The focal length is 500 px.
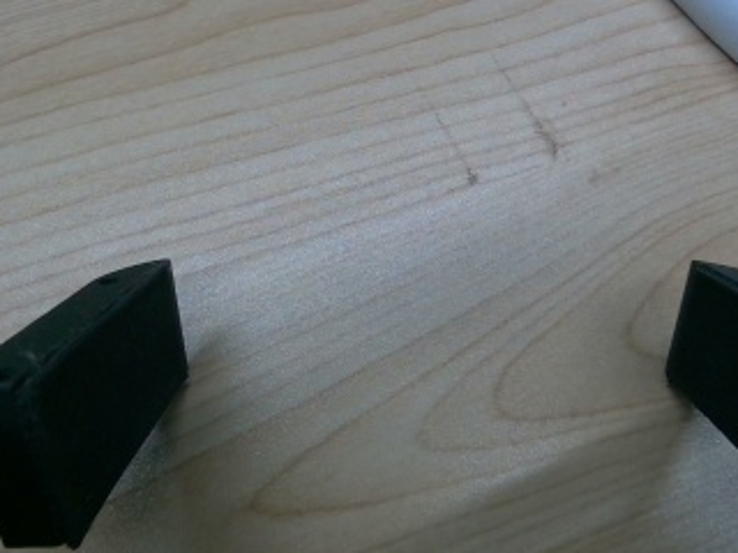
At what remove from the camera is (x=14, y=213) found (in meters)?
0.113

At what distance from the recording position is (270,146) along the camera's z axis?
0.118 metres

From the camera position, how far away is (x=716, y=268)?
73 millimetres

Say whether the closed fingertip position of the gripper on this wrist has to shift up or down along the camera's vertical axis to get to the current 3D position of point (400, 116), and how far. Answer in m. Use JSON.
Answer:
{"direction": "up", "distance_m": 0.046}

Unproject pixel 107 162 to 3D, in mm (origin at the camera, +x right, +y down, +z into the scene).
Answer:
(-61, -27, 118)

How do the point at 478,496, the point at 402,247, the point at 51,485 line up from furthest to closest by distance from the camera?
the point at 402,247 → the point at 478,496 → the point at 51,485

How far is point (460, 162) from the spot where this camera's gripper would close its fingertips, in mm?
35

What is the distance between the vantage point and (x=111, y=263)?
10.7 cm

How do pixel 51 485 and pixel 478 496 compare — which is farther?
pixel 478 496

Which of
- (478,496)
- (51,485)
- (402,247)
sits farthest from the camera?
(402,247)

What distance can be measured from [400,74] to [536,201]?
4.8cm

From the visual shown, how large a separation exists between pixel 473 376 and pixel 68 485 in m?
0.066

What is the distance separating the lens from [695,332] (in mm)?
76

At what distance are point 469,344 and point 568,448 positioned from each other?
0.025 metres

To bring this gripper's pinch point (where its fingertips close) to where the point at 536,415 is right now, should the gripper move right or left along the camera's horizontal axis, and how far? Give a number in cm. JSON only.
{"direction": "right", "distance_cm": 1.7}

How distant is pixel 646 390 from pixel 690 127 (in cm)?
6.7

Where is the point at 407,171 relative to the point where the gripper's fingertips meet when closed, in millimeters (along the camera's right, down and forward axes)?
(-5, -32, 1)

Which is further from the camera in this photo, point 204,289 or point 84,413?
point 204,289

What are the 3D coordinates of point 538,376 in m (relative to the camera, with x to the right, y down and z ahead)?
(0.032, 0.019, 0.094)

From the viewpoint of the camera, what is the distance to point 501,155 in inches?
4.53

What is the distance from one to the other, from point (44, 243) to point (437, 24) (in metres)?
0.109

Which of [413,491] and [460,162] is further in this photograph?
[460,162]

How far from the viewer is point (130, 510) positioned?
87mm

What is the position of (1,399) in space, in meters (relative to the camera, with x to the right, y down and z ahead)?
(-0.040, 0.014, 0.056)

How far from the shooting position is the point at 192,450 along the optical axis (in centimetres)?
9.1

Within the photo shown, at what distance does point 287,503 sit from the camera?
87mm

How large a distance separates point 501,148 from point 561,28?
0.146 ft
